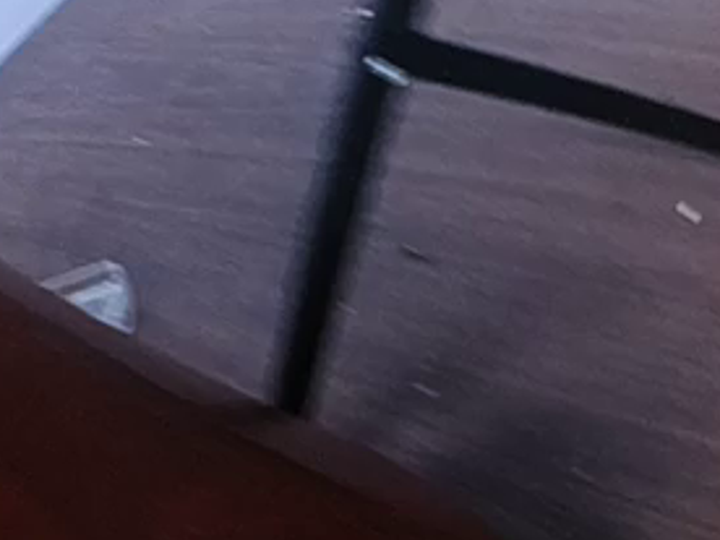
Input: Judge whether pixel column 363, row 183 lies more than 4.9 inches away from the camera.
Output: yep
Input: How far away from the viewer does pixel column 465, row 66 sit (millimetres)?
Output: 211 millimetres
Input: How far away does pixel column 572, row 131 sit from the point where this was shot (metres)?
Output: 0.353 metres
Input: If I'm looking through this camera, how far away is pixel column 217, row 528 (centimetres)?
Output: 12.6 centimetres
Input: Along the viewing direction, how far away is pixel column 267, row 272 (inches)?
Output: 14.6 inches
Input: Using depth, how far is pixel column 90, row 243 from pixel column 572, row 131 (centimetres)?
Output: 24.7 centimetres
